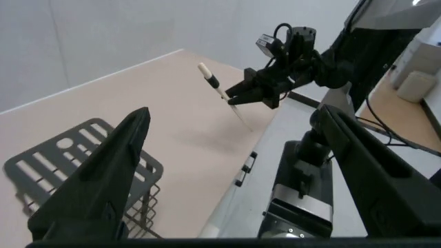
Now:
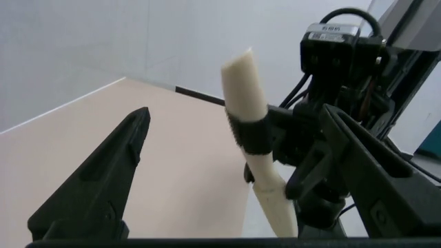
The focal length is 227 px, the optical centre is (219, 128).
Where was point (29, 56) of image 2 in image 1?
[130, 25]
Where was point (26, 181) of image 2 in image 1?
[125, 103]
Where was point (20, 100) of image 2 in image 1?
[121, 55]
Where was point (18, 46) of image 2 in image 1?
[125, 18]
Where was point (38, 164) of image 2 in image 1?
[130, 95]
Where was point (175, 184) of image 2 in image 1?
[213, 122]
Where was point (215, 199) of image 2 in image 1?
[240, 136]
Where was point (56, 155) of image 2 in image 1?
[140, 92]
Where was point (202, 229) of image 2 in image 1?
[227, 148]
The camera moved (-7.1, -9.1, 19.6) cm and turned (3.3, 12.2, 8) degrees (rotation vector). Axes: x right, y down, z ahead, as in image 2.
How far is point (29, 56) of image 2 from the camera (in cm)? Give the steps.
In image 1: (130, 25)
Lens distortion: small
Without the rotation = (130, 25) rotated by (-3.3, -12.2, -8) degrees = (57, 47)
Parallax in x = 57 - 29 = 28 px
Pixels from centre = 57 - 219 = -162 px
Depth = (focal length · move right - pixels from centre · move ahead) / parallax = (227 · (-7.1) - (-162) · 19.6) / 28 = (-1611.7 - (-3175.2)) / 28 = 1563.5 / 28 = 55.8 cm
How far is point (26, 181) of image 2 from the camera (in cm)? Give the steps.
In image 1: (125, 103)
Lens distortion: small
Without the rotation = (125, 103) rotated by (-3.3, -12.2, -8) degrees = (60, 132)
Parallax in y = 132 - 181 = -49 px
Pixels from centre = 132 - 128 = 4 px
Depth = (focal length · move down - pixels from centre · move ahead) / parallax = (227 · (-9.1) - 4 · 19.6) / (-49) = (-2065.7 - 78.4) / (-49) = -2144.1 / (-49) = 43.8 cm
